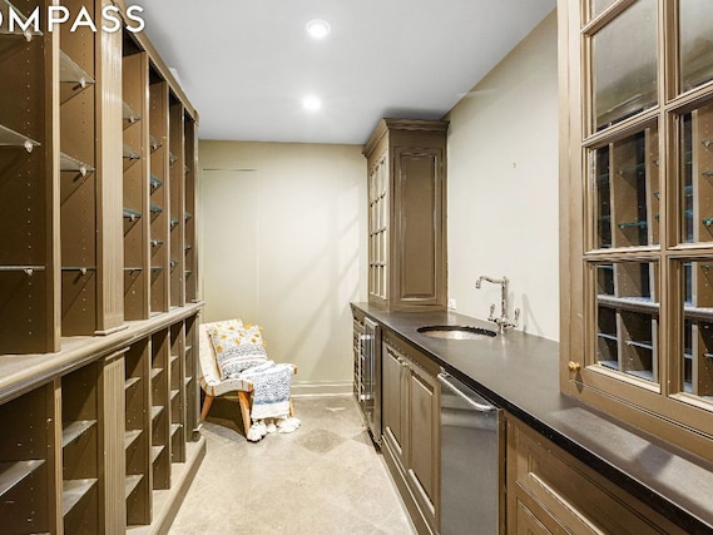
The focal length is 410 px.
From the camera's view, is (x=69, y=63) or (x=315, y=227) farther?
(x=315, y=227)

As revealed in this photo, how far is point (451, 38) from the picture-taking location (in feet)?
7.58

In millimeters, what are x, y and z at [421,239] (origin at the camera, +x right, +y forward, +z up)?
(561, 3572, 240)

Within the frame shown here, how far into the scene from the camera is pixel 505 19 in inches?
84.9

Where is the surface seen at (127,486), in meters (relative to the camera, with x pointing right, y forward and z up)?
(-1.02, 1.78, -0.97)

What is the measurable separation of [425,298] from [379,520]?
70.9 inches

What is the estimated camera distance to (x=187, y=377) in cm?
282

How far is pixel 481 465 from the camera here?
1403 millimetres

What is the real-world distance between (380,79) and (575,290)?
2129 millimetres

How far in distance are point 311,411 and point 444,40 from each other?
3.17 meters

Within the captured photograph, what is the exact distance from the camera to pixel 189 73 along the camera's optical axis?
265 cm

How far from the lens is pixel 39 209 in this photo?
1.16m

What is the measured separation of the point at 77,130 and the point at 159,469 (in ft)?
5.82

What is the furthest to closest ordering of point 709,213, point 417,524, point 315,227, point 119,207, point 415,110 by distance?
point 315,227 > point 415,110 > point 417,524 > point 119,207 > point 709,213

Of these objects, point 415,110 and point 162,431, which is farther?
point 415,110

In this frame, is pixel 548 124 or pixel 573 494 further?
pixel 548 124

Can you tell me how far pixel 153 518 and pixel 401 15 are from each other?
109 inches

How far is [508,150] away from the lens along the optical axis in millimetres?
2557

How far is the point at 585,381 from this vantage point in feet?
3.82

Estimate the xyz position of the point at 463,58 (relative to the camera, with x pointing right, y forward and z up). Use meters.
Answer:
(0.65, 2.55, 1.29)

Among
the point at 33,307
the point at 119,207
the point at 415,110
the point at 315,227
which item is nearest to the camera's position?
the point at 33,307

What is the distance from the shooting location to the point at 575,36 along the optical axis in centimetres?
121

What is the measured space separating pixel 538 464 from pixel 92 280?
1.56 metres
